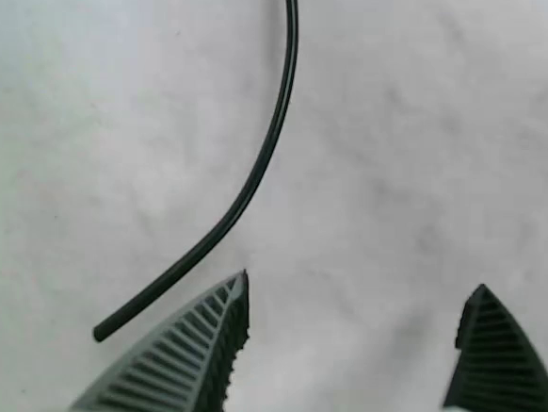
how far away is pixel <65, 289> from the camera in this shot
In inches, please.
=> Roughly 6.1 in
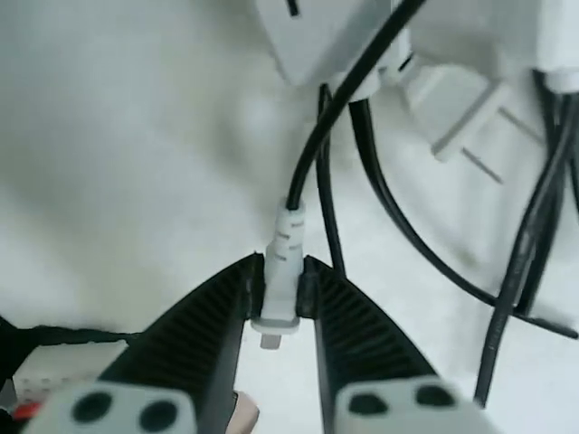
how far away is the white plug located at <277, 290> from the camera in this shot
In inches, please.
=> Roughly 4.7 in
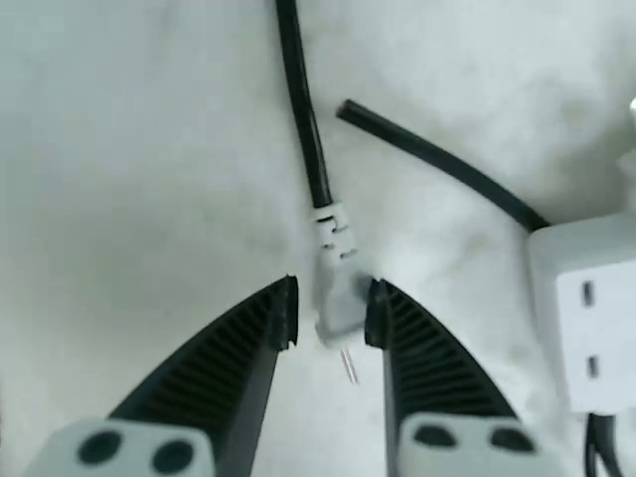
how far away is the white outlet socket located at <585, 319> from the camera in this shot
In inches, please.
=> Roughly 4.0 in
